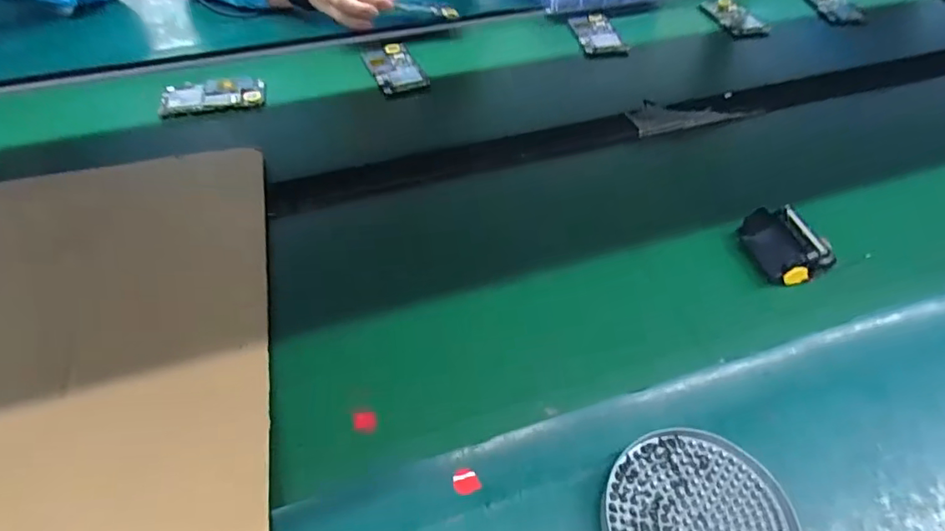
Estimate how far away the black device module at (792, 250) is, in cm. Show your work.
Edges: (757, 209), (811, 279)
Physical span ≈ 8.1 cm
Span in pixels = √((811 − 757)² + (279 − 209)²) = 88 px
Focal length ≈ 540 px
Distance from the camera = focal length × physical span ÷ span in pixels = 540 × 8.1 ÷ 88 = 49.7 cm
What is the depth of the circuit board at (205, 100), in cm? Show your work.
Edges: (160, 102), (265, 90)
Physical span ≈ 13.3 cm
Span in pixels = √((265 − 160)² + (102 − 90)²) = 106 px
Distance from the camera = focal length × physical span ÷ span in pixels = 540 × 13.3 ÷ 106 = 67.8 cm
